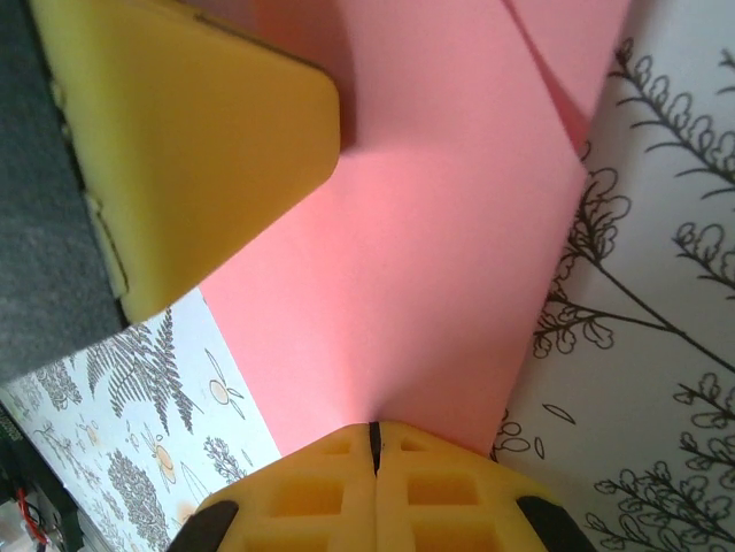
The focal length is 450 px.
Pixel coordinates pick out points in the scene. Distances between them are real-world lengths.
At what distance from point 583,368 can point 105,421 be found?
216 mm

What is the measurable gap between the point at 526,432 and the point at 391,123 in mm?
54

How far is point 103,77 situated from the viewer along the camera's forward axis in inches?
1.56

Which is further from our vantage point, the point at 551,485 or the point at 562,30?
the point at 551,485

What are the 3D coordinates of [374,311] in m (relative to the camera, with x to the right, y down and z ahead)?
(0.001, 0.006, 0.082)

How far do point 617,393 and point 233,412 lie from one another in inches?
4.05

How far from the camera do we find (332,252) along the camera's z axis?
3.31 inches

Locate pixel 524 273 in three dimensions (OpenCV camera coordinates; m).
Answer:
(0.022, 0.000, 0.064)

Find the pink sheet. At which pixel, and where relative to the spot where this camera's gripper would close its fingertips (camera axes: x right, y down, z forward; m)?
[459,276], offset (0.013, -0.035, -0.024)

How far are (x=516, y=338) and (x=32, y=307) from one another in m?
0.062

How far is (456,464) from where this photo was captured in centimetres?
7.2

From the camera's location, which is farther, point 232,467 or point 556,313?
point 232,467

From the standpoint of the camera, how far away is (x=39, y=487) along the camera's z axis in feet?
1.020

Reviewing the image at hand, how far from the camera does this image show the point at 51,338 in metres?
0.048

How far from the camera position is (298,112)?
0.061 meters

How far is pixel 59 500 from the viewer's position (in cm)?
30.4

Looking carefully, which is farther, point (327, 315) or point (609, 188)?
point (327, 315)

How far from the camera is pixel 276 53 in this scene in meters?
0.057
